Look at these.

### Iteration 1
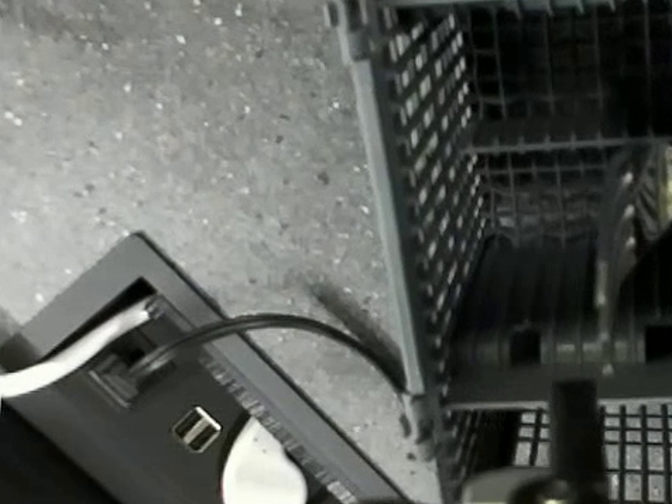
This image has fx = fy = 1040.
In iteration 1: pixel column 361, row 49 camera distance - 0.22 m.

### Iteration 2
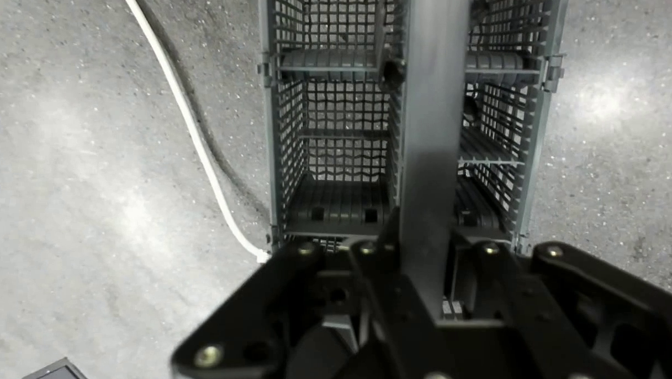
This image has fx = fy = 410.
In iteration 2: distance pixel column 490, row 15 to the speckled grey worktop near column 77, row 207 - 0.59 m.

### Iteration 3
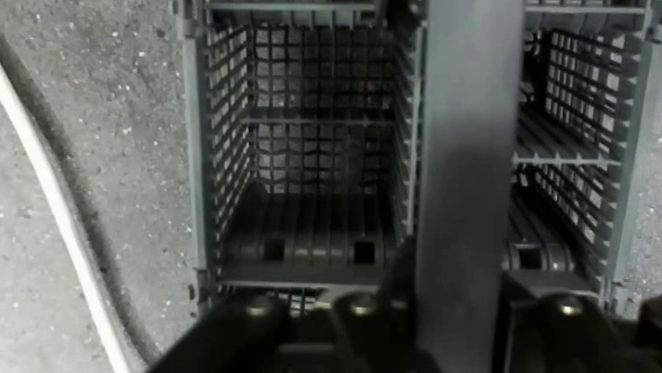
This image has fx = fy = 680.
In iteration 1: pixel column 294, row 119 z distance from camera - 0.36 m.

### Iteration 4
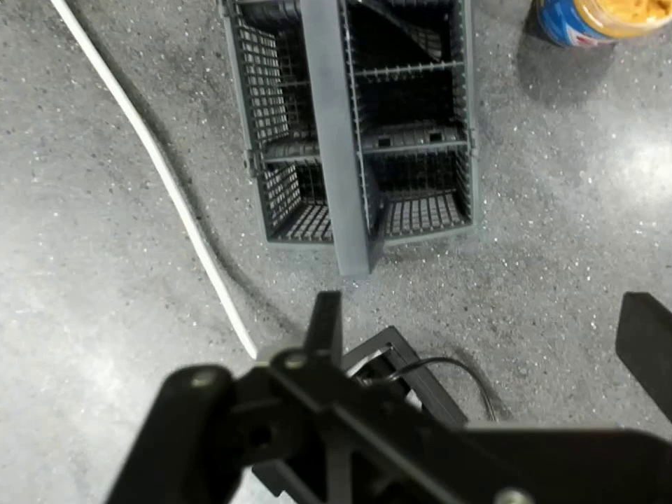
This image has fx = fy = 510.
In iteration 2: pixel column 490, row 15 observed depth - 0.28 m.
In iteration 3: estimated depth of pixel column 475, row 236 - 0.13 m.
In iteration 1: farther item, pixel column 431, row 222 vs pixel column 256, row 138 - Pixel column 256, row 138.
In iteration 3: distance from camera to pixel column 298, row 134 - 0.35 m.
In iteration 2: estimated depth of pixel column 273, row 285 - 0.11 m.
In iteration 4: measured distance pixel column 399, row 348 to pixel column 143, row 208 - 0.28 m.
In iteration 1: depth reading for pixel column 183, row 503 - 0.45 m.
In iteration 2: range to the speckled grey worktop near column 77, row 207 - 0.58 m.
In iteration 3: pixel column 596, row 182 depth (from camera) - 0.27 m.
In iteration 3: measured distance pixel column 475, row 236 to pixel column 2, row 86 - 0.33 m.
